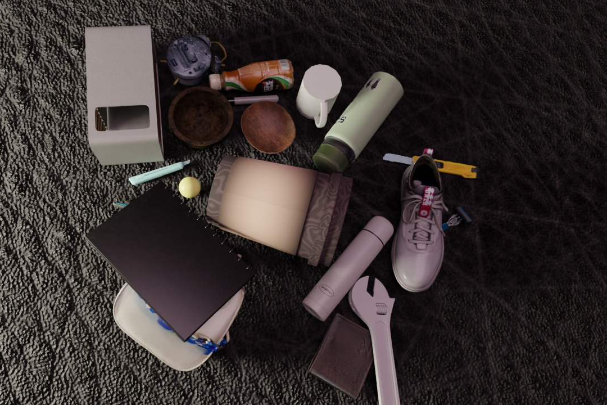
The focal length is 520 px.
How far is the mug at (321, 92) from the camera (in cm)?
101.7
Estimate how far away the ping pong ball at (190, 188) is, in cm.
96.4
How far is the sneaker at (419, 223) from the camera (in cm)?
94.5
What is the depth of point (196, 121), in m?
0.965
